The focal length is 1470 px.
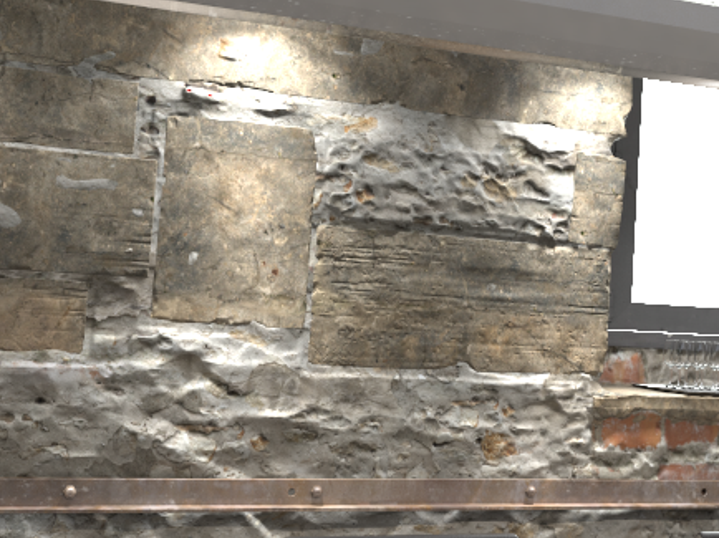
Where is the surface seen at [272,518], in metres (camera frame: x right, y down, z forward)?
(-0.20, 0.58, 3.50)

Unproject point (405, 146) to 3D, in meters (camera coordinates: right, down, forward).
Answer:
(0.11, -0.30, 3.60)

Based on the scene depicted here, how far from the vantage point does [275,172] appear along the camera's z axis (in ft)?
11.5

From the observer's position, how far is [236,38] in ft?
11.4

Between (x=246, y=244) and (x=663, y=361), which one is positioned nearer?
(x=246, y=244)

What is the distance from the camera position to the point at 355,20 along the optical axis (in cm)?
194

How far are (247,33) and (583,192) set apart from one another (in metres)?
0.96

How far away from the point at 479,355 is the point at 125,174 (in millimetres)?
979

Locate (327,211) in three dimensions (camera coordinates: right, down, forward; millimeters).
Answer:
(-76, -140, 3543)

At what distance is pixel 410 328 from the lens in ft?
11.9

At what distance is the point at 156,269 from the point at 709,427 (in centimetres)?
155

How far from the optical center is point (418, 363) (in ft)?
11.9

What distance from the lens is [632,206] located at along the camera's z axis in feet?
14.0

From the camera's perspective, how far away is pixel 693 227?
14.3 ft

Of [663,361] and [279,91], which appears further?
[663,361]

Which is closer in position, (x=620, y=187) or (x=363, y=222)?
(x=363, y=222)

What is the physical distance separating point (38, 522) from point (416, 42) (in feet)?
5.70

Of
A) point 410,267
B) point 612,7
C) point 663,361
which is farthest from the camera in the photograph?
point 663,361

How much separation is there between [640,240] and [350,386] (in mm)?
1180

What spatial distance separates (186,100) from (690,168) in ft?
5.52

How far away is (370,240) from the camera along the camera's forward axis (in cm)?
358

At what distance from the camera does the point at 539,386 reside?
12.2ft

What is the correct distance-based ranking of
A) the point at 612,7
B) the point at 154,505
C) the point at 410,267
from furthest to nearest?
the point at 410,267, the point at 154,505, the point at 612,7
